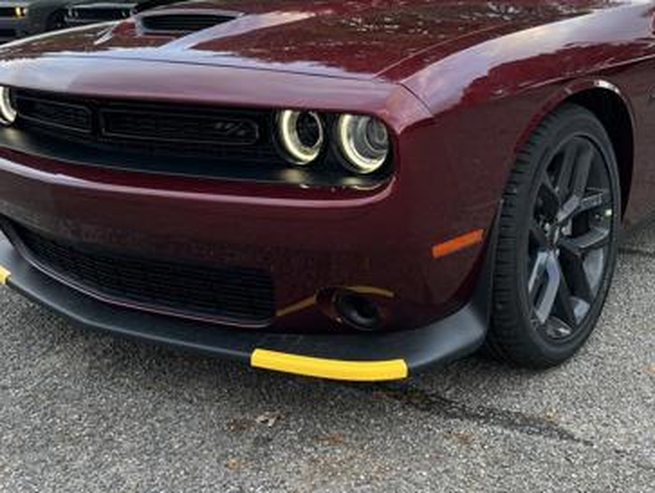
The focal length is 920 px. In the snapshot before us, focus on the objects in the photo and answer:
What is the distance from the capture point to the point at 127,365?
274 cm

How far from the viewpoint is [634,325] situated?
2.93 m

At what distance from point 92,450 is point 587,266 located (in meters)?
1.46

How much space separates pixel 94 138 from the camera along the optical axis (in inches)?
92.2

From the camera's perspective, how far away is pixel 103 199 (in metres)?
2.20

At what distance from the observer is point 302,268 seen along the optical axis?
6.81ft

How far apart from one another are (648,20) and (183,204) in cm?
166

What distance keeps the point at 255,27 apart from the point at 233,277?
732 mm

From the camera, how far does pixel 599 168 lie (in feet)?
8.68

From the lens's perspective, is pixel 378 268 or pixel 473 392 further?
pixel 473 392

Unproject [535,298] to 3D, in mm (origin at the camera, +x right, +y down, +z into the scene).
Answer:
(567, 142, 2501)

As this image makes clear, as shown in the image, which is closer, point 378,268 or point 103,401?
point 378,268

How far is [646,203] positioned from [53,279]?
1.90 meters

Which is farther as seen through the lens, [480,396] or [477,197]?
[480,396]

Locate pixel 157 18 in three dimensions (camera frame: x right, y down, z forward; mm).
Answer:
(-511, -685, 2745)

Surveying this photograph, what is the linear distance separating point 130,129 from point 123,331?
51 cm

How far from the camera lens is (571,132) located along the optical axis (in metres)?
2.44

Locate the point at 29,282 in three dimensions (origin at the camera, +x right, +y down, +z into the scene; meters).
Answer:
(-0.86, 0.10, 2.72)

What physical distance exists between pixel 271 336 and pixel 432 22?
94 centimetres

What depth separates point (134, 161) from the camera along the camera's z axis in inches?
88.2

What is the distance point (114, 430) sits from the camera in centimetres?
240
